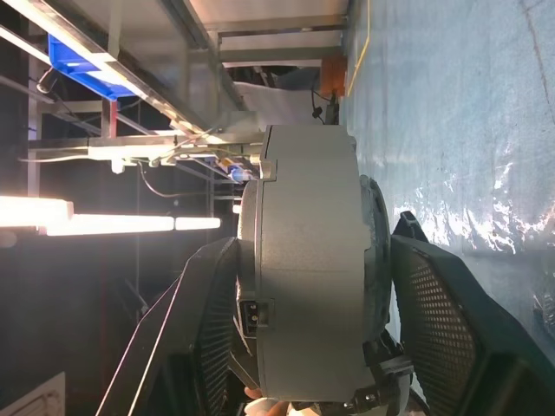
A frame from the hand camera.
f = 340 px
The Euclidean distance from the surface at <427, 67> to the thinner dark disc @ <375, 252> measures 291 mm.
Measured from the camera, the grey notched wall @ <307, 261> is 87 mm away.
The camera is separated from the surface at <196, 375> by 63 mm.
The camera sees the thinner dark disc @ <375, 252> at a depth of 89 mm.
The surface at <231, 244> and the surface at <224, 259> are 8 mm apart.
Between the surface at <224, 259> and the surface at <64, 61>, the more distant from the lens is the surface at <64, 61>.
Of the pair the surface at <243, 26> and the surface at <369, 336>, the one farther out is the surface at <243, 26>.
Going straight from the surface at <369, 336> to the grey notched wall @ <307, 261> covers 29 mm.
